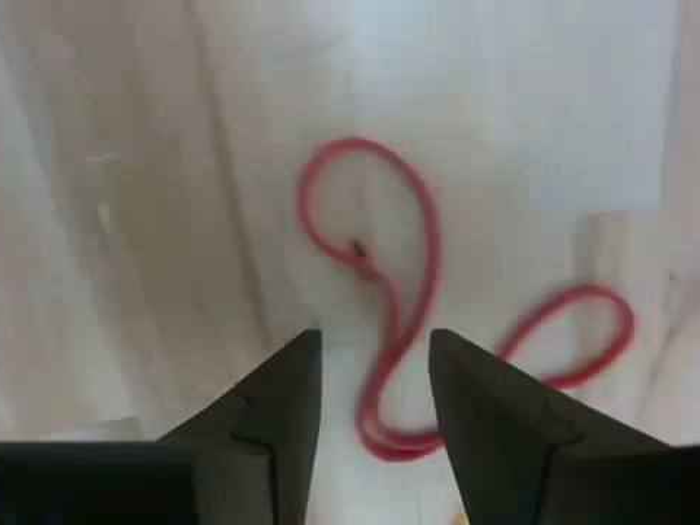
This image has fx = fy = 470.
What depth does the camera see the spot at pixel (x=358, y=271) at, in cm?
Answer:
10.9 cm
Is the spot at pixel (x=45, y=37) set back farther from the camera than the spot at pixel (x=433, y=439)? Write 1 for yes and 0 for no.
Answer:
0
Roughly how far is the spot at pixel (x=45, y=37) from the spot at pixel (x=586, y=133) in the actual scene, in cm?
Answer:
11.1 cm
